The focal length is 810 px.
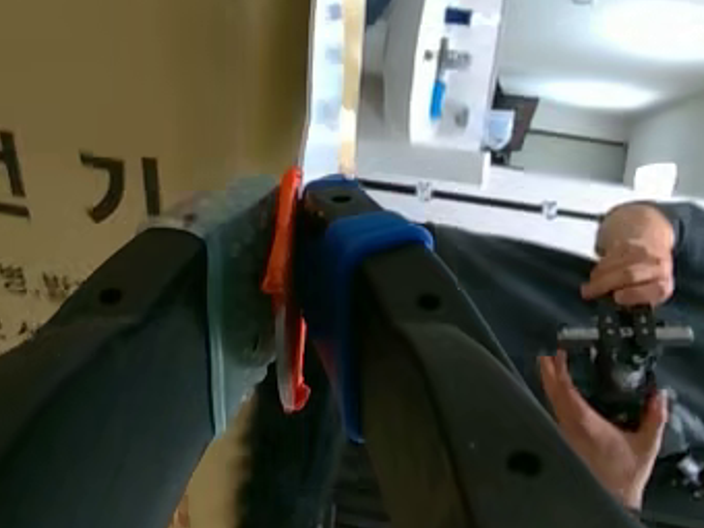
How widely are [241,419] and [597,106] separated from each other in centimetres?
293.6

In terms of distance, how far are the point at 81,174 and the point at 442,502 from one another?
0.106 m

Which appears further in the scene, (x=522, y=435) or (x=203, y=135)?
(x=203, y=135)

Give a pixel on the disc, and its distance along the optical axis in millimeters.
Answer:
(321, 27), 140 millimeters

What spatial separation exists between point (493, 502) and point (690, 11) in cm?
278.1

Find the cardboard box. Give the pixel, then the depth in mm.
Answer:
[9,46], 137 mm

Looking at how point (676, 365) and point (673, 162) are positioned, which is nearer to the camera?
point (676, 365)

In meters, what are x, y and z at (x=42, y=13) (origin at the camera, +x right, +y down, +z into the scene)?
(-0.051, -0.041, 0.131)

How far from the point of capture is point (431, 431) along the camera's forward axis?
73mm

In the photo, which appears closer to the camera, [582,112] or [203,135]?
[203,135]

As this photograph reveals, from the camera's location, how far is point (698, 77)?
2744mm

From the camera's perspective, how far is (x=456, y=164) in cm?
238.1

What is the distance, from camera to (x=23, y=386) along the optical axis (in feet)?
0.231

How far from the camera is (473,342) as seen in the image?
0.263 ft

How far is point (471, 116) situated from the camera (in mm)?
2578

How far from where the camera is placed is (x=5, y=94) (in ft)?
0.470

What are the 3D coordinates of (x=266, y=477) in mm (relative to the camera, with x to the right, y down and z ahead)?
(-20, 48, 191)

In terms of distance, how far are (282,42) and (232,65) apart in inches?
0.54

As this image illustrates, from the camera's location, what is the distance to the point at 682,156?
2.868 metres
